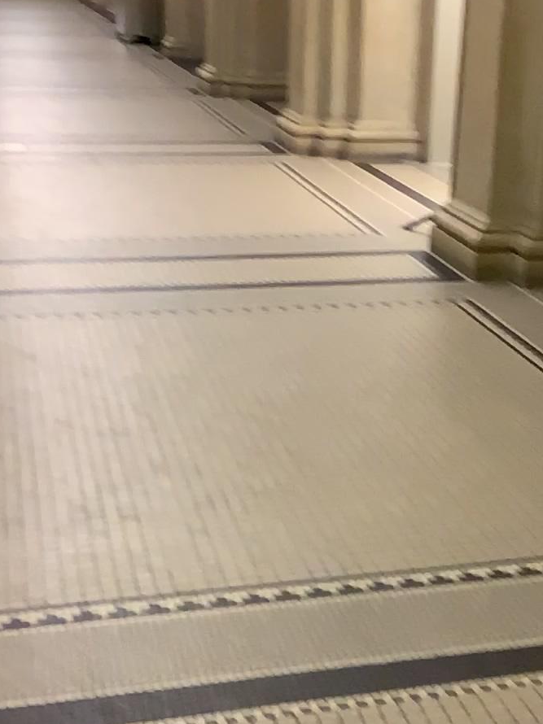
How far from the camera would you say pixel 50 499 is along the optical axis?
3675 millimetres

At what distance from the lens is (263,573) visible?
326 centimetres

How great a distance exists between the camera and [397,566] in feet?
10.8

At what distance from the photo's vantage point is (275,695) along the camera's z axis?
273cm

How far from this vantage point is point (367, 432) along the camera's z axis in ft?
13.8

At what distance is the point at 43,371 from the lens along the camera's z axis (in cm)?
471
